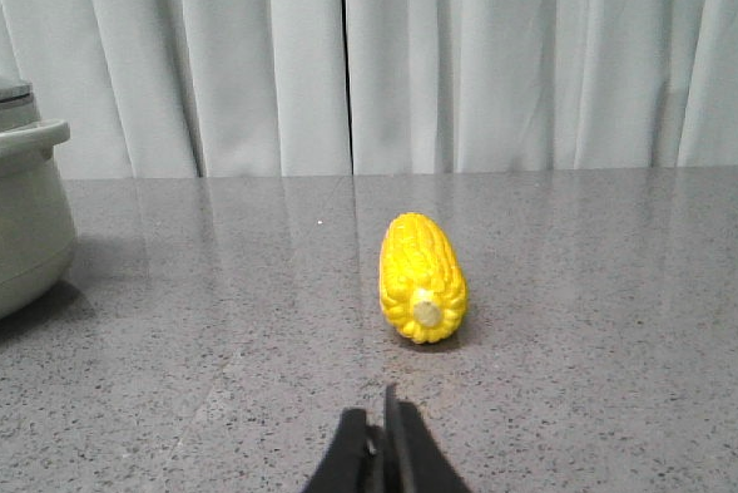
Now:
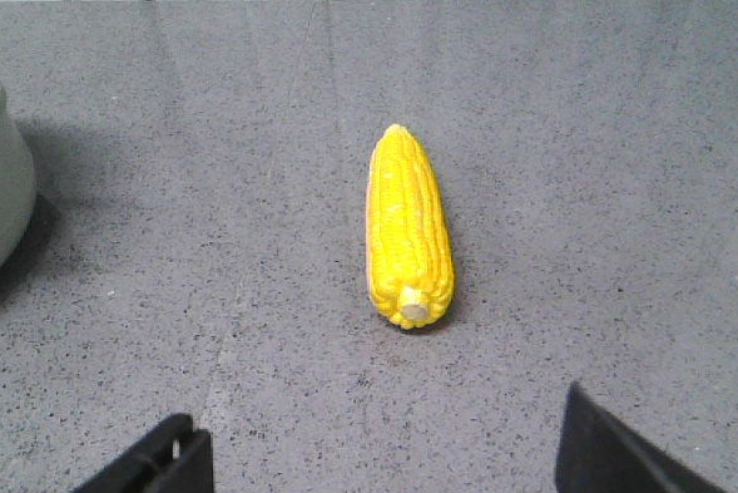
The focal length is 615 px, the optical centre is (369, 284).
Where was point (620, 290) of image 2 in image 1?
[640, 322]
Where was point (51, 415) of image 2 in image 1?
[41, 409]
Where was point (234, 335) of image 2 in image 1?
[243, 354]
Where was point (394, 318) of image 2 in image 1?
[406, 328]
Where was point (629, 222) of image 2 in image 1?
[641, 282]
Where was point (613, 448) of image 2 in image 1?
on the gripper
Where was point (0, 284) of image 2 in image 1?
[19, 324]
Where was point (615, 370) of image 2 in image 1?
[645, 374]
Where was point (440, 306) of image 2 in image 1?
[453, 313]
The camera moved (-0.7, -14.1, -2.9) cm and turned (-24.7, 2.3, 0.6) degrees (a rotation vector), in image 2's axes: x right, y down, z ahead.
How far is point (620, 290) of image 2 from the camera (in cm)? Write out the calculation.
Same point in image 1: (640, 322)
Lens distortion: small
Corrected for the turn = (640, 322) rotated by (24.7, -2.3, -0.6) degrees = (628, 45)
Shift in y = 45 - 290 = -245 px
Pixels from centre = 45 - 284 = -239 px
Depth = (focal length * move down - pixels from centre * move ahead) / shift = (615 * (-14.1) - (-239) * (-2.9)) / (-245) = (-8671.5 - 693.1) / (-245) = -9364.6 / (-245) = 38.2 cm
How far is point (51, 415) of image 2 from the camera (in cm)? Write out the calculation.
Same point in image 1: (41, 409)
Lens distortion: small
Corrected for the turn = (41, 409) rotated by (24.7, -2.3, -0.6) degrees = (6, 143)
Shift in y = 143 - 415 = -272 px
Pixels from centre = 143 - 284 = -141 px
Depth = (focal length * move down - pixels from centre * move ahead) / shift = (615 * (-14.1) - (-141) * (-2.9)) / (-272) = (-8671.5 - 408.9) / (-272) = -9080.4 / (-272) = 33.4 cm
